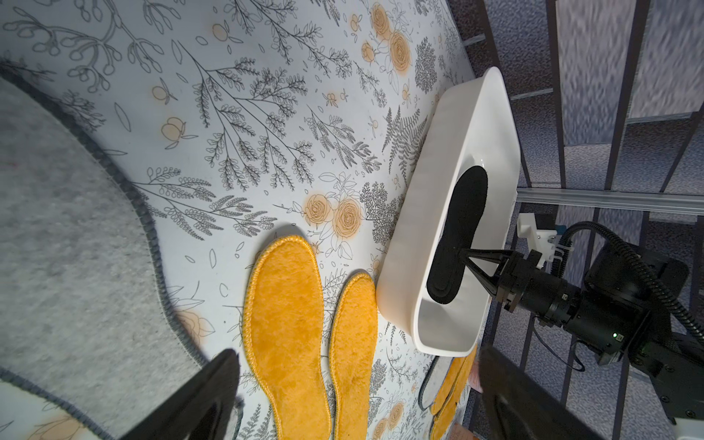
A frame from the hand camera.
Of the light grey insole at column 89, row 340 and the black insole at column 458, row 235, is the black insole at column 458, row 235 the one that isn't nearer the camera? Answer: Yes.
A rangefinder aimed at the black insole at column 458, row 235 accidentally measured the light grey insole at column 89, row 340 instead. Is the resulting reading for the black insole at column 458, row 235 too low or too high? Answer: Too low.
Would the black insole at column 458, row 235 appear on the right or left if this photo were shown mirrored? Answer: Left.
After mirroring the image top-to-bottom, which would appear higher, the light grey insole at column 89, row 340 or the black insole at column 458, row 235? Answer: The light grey insole.
